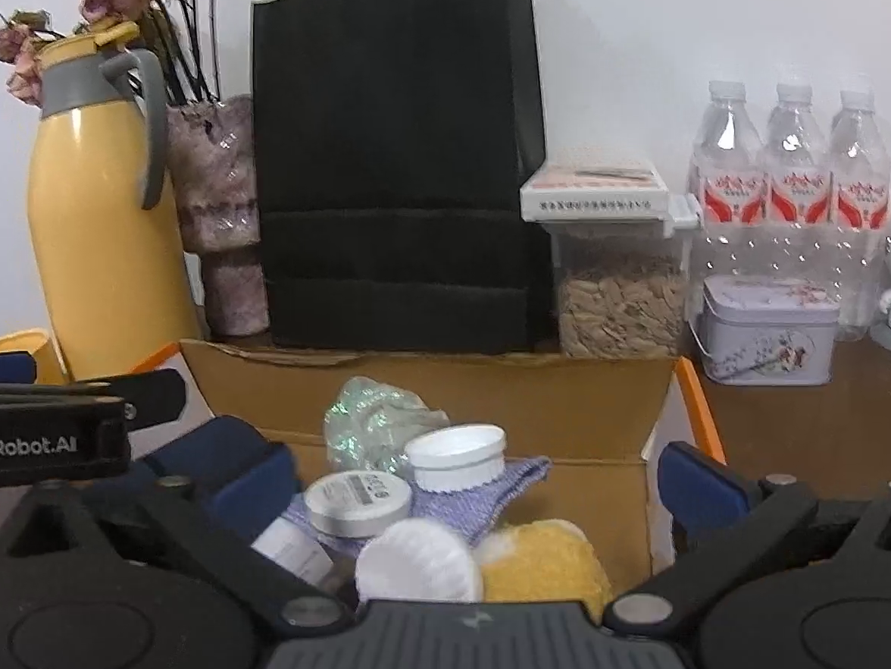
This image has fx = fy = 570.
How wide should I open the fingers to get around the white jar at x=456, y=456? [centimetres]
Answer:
roughly 3.9 centimetres
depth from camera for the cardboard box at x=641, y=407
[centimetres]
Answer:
roughly 30.1 centimetres
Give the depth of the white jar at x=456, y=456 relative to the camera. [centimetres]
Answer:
roughly 21.3 centimetres
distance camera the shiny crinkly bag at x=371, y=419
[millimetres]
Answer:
roughly 286 millimetres
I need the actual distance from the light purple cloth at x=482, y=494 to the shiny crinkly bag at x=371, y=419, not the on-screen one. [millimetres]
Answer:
roughly 99 millimetres
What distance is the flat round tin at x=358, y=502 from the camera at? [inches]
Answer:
roughly 7.8 inches
